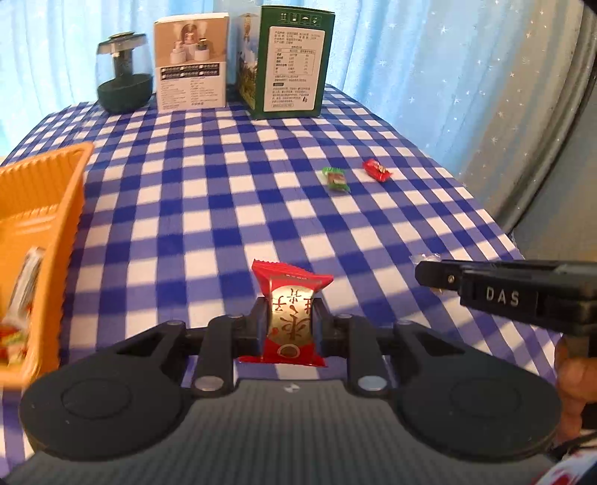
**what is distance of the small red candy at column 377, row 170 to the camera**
361 millimetres.

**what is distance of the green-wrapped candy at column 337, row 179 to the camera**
332 millimetres.

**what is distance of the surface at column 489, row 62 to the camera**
624 millimetres.

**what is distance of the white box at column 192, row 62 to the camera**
404 millimetres.

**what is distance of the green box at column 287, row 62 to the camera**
387 millimetres.

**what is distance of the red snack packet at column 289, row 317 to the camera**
139 millimetres.

